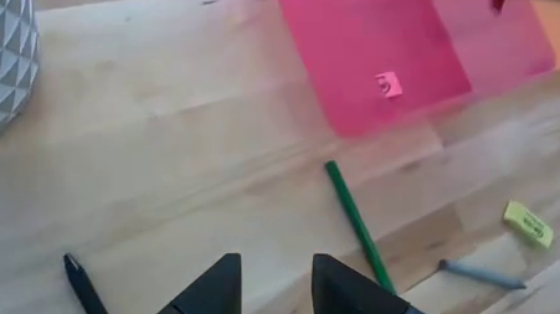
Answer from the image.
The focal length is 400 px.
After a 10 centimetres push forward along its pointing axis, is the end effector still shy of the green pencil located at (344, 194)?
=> Yes.
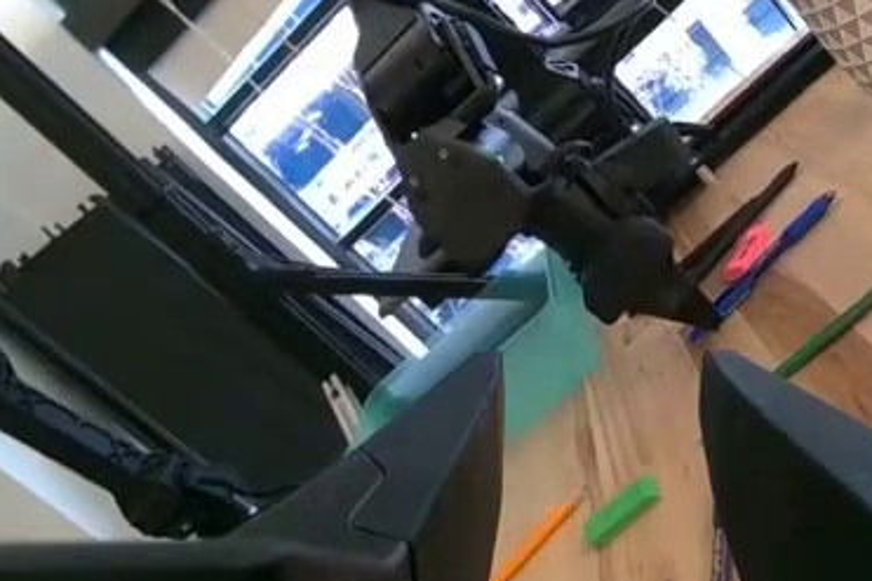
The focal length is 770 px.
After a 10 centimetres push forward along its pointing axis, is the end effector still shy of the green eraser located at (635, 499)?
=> Yes.
